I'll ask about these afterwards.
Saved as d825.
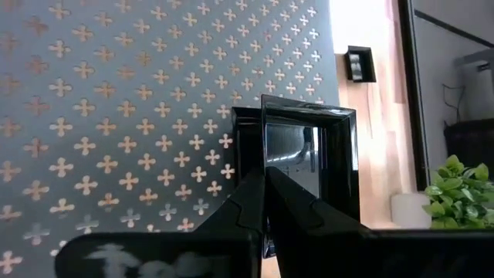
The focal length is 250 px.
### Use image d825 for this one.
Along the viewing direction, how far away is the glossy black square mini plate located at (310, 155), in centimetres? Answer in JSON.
{"result_cm": 12.7}

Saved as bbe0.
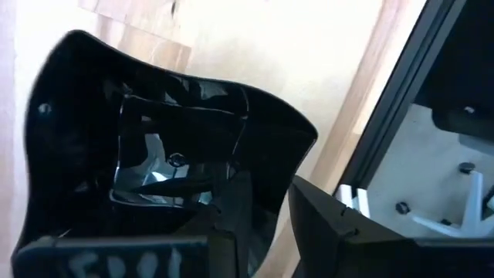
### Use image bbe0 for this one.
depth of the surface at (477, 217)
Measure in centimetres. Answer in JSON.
{"result_cm": 137.8}

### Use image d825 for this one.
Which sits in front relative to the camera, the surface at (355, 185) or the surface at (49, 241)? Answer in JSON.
{"result": "surface at (49, 241)"}

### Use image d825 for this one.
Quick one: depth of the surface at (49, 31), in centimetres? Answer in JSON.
{"result_cm": 10.2}

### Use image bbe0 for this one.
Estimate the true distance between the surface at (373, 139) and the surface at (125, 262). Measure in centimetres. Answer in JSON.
{"result_cm": 14.8}

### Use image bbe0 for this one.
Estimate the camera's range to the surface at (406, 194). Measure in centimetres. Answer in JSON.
{"result_cm": 132.6}

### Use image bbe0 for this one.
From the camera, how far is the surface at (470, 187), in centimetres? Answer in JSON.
{"result_cm": 141.2}

